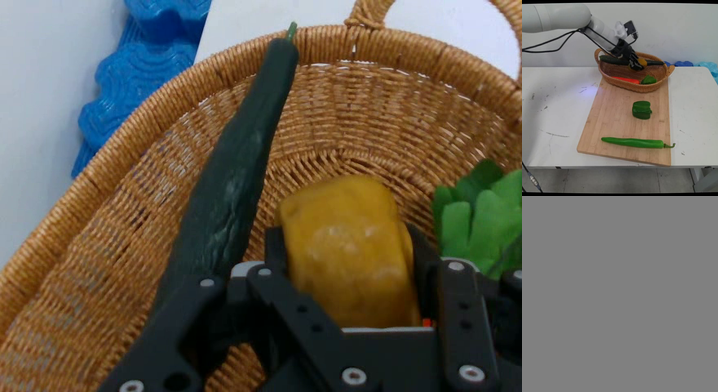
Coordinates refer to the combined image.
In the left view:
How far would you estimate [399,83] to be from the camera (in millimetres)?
291

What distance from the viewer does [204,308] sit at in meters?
0.130

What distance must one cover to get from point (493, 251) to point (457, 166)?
0.075m

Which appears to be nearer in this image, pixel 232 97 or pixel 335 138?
pixel 232 97

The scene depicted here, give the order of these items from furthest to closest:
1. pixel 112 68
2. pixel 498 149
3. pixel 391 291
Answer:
1. pixel 112 68
2. pixel 498 149
3. pixel 391 291

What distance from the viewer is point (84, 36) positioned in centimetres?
51.2

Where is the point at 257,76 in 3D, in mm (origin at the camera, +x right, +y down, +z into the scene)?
(-2, -64, 264)

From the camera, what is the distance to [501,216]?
0.225 metres

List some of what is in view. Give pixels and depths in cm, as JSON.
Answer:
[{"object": "dark cucumber", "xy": [236, 171], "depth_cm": 24.2}, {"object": "yellow pepper", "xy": [348, 245], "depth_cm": 16.4}]

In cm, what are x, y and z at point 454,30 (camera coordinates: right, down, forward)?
(14.0, -12.0, 36.3)

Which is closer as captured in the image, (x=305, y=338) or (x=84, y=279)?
(x=305, y=338)

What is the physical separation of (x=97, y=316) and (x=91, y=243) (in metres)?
0.047

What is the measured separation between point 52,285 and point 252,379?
12.5 centimetres

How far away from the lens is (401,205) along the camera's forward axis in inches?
12.01

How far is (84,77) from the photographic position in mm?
517

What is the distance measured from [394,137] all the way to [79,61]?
0.349m

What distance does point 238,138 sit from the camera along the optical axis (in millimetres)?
249

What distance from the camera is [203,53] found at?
0.400m
